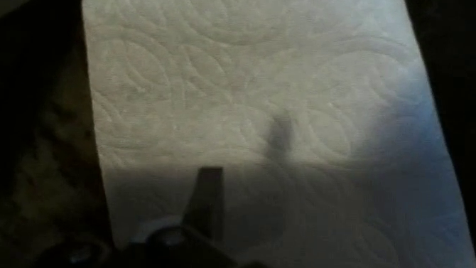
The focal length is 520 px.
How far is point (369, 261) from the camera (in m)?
0.24
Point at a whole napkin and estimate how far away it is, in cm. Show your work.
Position in the image: (258, 77)
Edges: (94, 118), (436, 116)
Span in pixels = √((436 - 94)² + (118 - 116)²) = 342 px
Physical span ≈ 15.4 cm
Depth = focal length · physical span / span in pixels = 520 · 15.4 / 342 = 23.4 cm
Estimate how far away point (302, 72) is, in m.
0.22
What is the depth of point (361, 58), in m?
0.22
